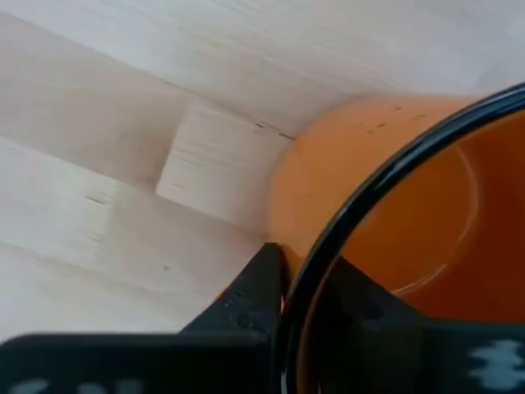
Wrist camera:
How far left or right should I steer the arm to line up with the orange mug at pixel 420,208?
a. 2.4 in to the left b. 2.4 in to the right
b
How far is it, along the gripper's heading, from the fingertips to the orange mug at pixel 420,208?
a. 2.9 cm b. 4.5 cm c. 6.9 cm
b
